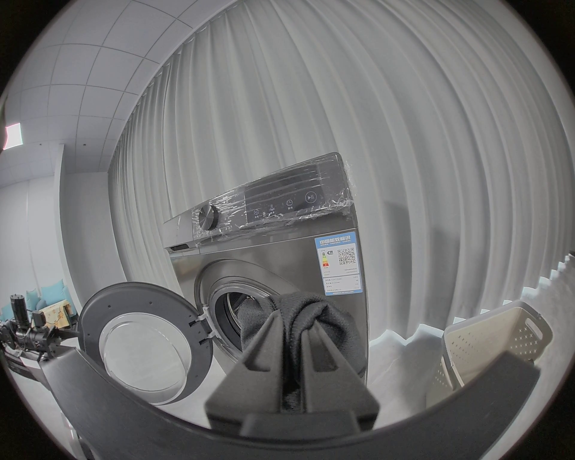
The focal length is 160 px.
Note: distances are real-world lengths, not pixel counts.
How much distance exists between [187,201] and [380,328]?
4.724 feet

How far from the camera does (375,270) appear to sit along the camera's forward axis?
64.3cm

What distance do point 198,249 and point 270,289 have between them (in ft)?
0.739

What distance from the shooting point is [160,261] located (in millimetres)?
1283

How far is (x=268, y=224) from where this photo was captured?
28.3 cm

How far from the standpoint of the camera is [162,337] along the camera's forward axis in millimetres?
308

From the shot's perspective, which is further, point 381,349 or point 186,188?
point 186,188

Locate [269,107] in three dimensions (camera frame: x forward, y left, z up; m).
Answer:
(0.756, 0.111, 0.711)

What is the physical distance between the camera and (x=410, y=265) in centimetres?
55.2

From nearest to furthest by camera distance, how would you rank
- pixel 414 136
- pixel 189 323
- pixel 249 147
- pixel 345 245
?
1. pixel 345 245
2. pixel 189 323
3. pixel 414 136
4. pixel 249 147

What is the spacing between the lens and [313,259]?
0.269 metres

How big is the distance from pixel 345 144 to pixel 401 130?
257 mm

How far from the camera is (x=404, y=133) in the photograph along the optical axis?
0.496 meters

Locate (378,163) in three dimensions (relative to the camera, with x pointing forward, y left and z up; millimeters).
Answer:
(583, -387, 287)

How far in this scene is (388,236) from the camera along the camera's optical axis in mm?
630

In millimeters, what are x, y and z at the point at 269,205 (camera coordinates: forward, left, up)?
(278, 34, 43)

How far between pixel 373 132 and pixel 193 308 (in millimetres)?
963

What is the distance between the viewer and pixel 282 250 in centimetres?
28.8

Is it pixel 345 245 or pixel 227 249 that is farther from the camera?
pixel 227 249

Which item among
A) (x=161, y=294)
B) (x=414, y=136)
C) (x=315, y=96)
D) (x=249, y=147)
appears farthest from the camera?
(x=249, y=147)

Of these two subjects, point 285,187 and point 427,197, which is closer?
point 285,187

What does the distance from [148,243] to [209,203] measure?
5.620 feet

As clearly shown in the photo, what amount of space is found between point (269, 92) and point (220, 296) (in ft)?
3.403
